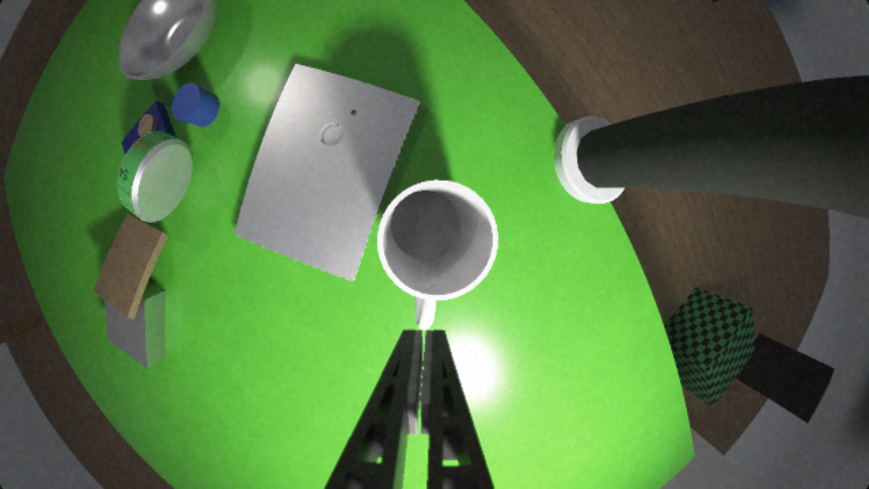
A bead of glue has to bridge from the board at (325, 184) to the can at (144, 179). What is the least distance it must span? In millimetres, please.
76

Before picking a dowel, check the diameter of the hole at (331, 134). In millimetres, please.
21

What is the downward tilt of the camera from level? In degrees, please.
80

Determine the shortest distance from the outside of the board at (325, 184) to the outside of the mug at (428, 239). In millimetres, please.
10

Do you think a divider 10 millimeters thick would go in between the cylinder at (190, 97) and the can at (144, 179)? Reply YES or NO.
YES

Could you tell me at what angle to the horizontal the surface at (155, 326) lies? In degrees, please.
90

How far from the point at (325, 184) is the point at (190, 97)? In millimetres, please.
168

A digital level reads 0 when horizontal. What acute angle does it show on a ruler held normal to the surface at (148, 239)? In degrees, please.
59

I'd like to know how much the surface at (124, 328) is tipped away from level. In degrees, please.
0

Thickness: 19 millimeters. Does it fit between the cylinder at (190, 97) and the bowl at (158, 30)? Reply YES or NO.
YES

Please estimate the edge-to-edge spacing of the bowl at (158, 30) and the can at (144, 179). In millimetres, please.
63

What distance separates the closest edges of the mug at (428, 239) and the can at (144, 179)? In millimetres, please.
213

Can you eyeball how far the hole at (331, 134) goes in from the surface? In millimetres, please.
4

